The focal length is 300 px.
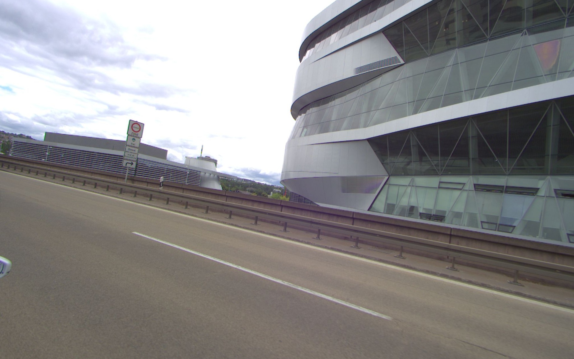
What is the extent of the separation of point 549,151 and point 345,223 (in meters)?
26.4

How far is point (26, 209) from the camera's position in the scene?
8.31m

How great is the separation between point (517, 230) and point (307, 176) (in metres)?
28.0

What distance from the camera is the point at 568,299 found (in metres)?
6.25

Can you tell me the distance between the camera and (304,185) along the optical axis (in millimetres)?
48920

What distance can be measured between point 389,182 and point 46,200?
34.1 metres

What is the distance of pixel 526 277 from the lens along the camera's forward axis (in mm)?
7764

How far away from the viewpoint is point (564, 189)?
25.3m

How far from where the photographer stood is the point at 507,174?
28.4m

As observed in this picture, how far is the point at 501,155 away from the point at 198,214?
29.6 meters

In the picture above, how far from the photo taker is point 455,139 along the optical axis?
3084 centimetres

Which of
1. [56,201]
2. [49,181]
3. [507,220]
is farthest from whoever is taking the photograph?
[507,220]

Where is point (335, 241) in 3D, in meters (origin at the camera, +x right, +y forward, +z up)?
(1.60, 9.88, -1.74)

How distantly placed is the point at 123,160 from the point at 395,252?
1488cm

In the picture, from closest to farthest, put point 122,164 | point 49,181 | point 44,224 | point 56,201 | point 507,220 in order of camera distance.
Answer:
point 44,224 → point 56,201 → point 122,164 → point 49,181 → point 507,220

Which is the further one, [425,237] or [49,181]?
[49,181]

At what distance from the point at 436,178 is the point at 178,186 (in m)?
28.6

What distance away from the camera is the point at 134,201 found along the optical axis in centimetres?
1391

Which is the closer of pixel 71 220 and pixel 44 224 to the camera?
pixel 44 224

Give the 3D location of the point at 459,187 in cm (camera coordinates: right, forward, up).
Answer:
(1808, 3122, 4)

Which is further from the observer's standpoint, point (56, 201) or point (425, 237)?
point (56, 201)

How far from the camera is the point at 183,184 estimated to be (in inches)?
590

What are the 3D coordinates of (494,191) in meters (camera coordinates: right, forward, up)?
(22.14, 31.70, -0.35)
